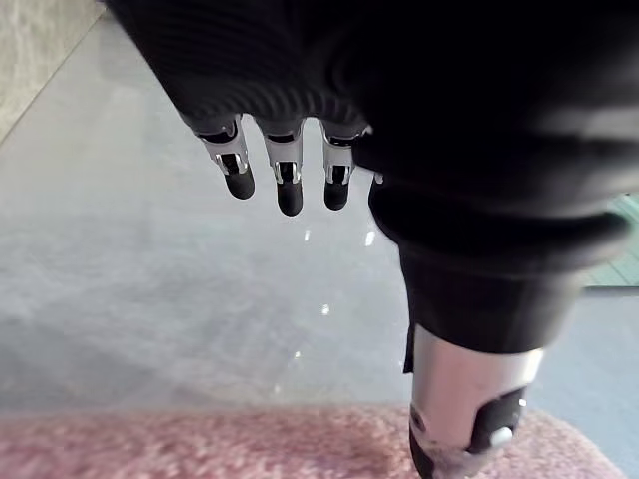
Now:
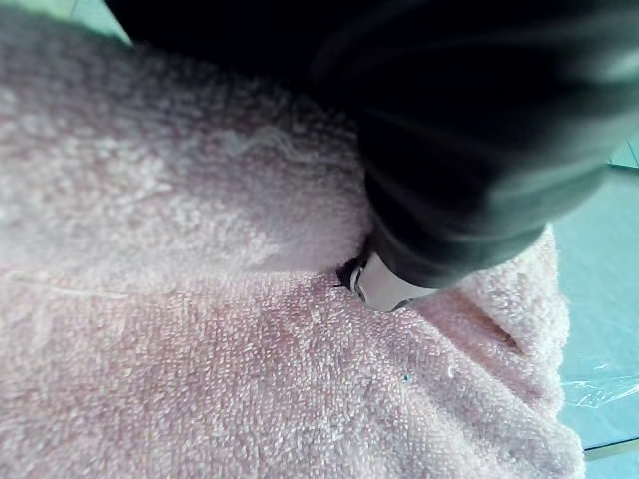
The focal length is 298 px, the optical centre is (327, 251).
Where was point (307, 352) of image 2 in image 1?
out of view
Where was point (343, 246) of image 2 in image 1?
out of view
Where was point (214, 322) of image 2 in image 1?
out of view
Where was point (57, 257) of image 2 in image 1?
out of view
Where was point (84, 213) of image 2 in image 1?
out of view
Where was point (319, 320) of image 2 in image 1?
out of view
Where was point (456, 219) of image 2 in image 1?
on the gripper
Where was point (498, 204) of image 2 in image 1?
moved
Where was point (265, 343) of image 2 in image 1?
out of view
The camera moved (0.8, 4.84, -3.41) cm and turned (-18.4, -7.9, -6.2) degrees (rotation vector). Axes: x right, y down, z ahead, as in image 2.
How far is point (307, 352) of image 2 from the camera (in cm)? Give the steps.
In image 1: out of view, so can't triangulate
Estimated depth ≈ 10.0 cm
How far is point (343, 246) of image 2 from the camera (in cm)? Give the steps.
In image 1: out of view, so can't triangulate
Estimated depth ≈ 10.6 cm
